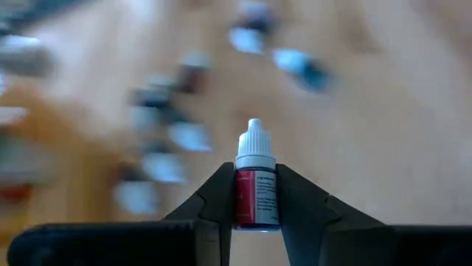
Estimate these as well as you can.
To grasp the bottle at (256, 215), the gripper must open about 1.5 cm.
Measured end to end, the bottle at (256, 215) is approximately 4.7 cm.
